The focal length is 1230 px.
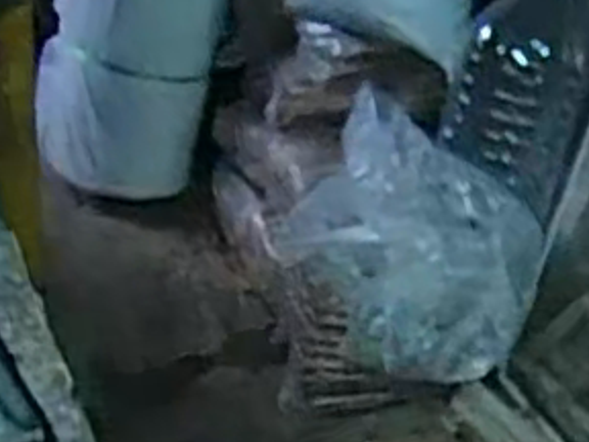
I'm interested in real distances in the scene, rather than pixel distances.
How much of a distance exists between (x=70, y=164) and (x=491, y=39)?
839 millimetres

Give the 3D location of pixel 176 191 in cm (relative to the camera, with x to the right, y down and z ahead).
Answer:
(-21.5, -5.4, 225.8)

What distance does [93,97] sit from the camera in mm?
2169

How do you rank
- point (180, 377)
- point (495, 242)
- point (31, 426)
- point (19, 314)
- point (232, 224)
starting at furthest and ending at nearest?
point (232, 224) > point (180, 377) > point (495, 242) > point (19, 314) > point (31, 426)

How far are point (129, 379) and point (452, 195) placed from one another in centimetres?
57.0

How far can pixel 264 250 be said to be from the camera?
2112 mm

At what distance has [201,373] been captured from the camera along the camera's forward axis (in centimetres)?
190.8

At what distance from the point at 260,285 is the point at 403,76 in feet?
1.45

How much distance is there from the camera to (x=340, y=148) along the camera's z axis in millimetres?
1884

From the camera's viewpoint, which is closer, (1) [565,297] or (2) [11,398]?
(2) [11,398]

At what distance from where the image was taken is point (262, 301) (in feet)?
6.92

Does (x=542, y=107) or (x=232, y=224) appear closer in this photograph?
(x=542, y=107)

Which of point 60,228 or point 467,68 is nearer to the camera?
point 467,68

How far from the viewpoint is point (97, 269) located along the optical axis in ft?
6.73

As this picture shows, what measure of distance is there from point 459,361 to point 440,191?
24.3 cm

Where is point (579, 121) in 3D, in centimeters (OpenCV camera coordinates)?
(40.9, -14.2, 175.4)

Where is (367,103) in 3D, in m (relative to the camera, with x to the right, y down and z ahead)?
(0.114, -0.184, 1.922)

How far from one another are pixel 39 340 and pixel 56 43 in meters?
1.66

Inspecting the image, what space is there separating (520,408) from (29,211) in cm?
83.3

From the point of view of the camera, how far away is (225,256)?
214.5 centimetres

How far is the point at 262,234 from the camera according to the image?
211.4cm

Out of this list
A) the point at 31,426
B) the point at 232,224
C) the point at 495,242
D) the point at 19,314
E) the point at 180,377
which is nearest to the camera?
the point at 31,426

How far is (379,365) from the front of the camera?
5.751ft
